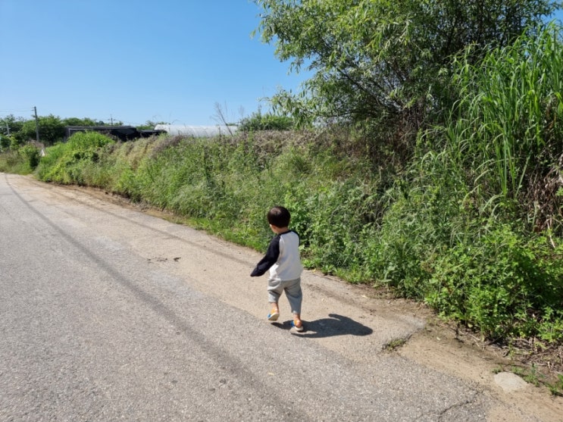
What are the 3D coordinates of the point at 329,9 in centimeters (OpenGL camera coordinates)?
(71, 300, -607)

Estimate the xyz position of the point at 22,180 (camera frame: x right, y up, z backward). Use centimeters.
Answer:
(-1312, 154, -2061)

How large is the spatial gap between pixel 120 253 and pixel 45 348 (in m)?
3.01

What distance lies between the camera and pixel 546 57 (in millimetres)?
4051

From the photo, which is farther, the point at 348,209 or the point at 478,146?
the point at 348,209

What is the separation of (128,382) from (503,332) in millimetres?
3005

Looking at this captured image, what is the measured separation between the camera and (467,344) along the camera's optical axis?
3414 mm

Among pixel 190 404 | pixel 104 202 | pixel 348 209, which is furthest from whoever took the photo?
pixel 104 202

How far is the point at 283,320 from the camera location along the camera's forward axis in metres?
3.91

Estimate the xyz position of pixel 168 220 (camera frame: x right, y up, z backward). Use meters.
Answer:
(-2.53, -0.20, -9.12)

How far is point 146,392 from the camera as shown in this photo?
278 centimetres

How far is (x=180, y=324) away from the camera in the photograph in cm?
381

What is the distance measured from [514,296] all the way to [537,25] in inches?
155

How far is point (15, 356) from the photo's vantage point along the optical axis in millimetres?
3262

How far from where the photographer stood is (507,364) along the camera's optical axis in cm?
310

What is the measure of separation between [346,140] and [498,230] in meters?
4.24

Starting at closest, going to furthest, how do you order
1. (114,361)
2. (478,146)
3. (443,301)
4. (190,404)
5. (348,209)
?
(190,404) → (114,361) → (443,301) → (478,146) → (348,209)

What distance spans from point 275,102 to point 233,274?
120 inches

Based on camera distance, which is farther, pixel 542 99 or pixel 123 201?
pixel 123 201

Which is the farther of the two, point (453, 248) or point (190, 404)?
point (453, 248)

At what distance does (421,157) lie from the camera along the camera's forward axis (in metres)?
5.30

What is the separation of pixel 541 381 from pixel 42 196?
14836mm

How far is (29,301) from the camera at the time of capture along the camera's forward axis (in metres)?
4.39
